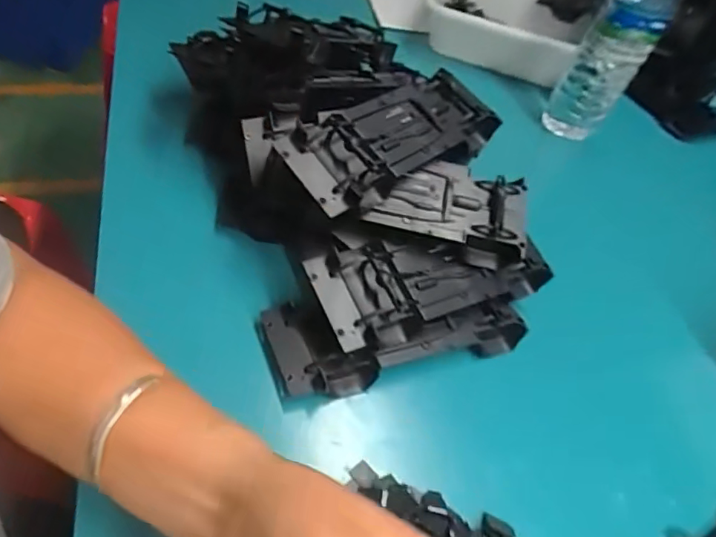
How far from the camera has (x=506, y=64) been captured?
2.428 ft

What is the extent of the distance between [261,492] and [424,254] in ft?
0.810

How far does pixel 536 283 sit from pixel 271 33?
30.7 centimetres

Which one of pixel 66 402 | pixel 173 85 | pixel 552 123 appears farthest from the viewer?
pixel 552 123

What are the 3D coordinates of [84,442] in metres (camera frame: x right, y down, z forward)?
(-0.141, 0.090, 0.249)

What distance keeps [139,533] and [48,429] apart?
8.1 cm

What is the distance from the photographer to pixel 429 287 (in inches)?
15.80

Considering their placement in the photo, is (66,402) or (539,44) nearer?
(66,402)

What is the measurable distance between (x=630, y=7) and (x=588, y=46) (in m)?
0.049

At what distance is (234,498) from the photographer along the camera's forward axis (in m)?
0.203

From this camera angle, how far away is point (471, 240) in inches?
16.15

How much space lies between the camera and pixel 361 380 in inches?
14.93

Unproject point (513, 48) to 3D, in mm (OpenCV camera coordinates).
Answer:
(194, -287, 712)

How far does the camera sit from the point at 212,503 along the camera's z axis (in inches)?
8.19

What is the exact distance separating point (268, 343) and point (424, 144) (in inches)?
7.71

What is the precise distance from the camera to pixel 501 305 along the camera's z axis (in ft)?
1.415

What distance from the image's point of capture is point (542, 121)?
675mm

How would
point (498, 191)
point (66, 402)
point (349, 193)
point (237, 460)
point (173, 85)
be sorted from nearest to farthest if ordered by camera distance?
point (237, 460)
point (66, 402)
point (349, 193)
point (498, 191)
point (173, 85)

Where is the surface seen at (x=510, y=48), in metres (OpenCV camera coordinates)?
(0.191, -0.287, 0.711)

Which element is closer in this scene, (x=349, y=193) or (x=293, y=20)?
(x=349, y=193)

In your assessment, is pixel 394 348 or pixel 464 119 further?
pixel 464 119

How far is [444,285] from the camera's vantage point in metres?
0.407

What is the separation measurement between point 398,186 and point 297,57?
13.8cm
